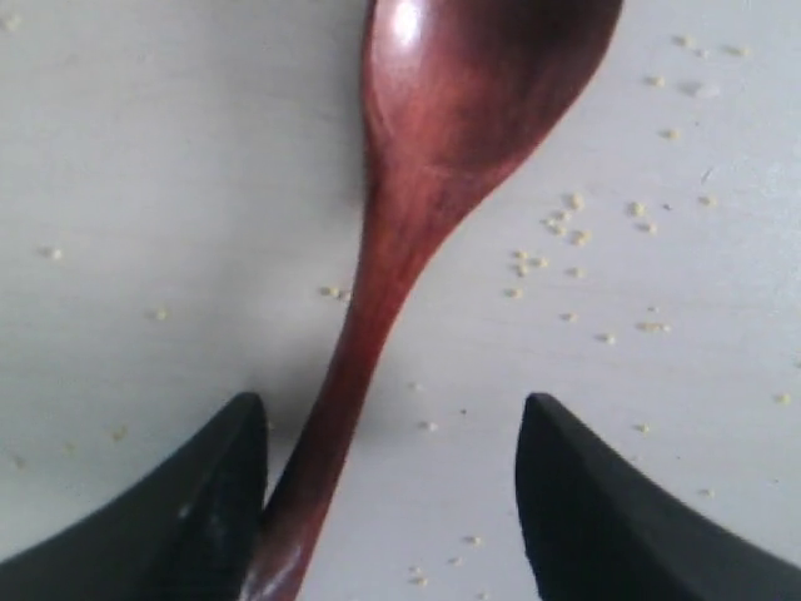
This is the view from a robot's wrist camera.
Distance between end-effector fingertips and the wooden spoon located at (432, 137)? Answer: ~0.058 m
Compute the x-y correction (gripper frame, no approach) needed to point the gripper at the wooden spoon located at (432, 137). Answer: 0.007 m right and 0.057 m up
